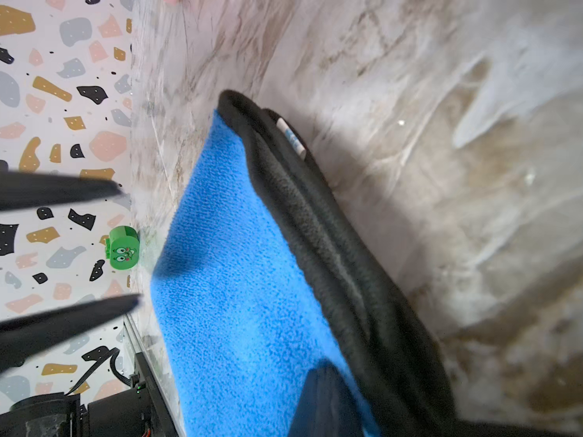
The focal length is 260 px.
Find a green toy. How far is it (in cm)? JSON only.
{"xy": [122, 242], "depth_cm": 42.3}
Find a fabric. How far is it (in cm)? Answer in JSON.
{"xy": [244, 327], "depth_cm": 12.2}
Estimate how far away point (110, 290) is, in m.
0.56
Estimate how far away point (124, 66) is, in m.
0.54
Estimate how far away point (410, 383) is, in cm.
7.8
